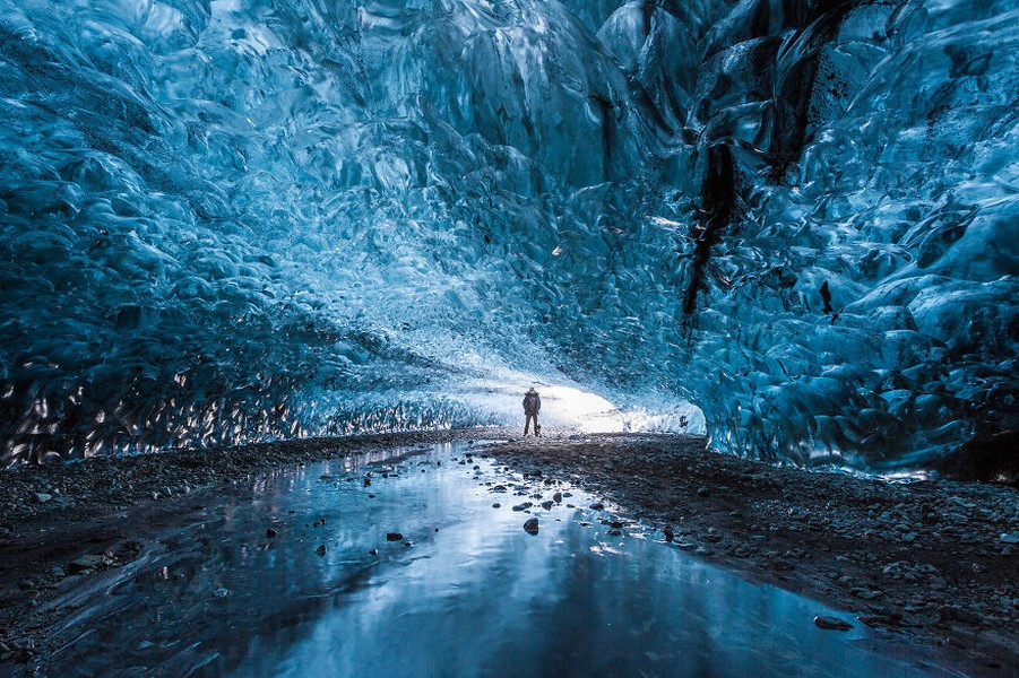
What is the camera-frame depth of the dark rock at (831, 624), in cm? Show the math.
Edge pixels: (813, 622), (853, 626)
Physical size across the line of sight ≈ 24.4 cm
Size in pixels = √((853 - 813)² + (626 - 622)²) = 40 px
Focal length ≈ 460 px
Depth = focal length · physical size / size in pixels = 460 · 24.4 / 40 = 280.6 cm
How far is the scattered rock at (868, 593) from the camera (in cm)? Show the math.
Edge pixels: (850, 590), (881, 596)
Physical size across the line of sight ≈ 22.8 cm
Size in pixels = √((881 - 850)² + (596 - 590)²) = 32 px
Depth = focal length · physical size / size in pixels = 460 · 22.8 / 32 = 327.8 cm
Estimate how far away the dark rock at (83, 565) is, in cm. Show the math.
Edge pixels: (68, 566), (102, 559)
Physical size across the line of sight ≈ 28.3 cm
Size in pixels = √((102 - 68)² + (566 - 559)²) = 35 px
Depth = focal length · physical size / size in pixels = 460 · 28.3 / 35 = 371.9 cm
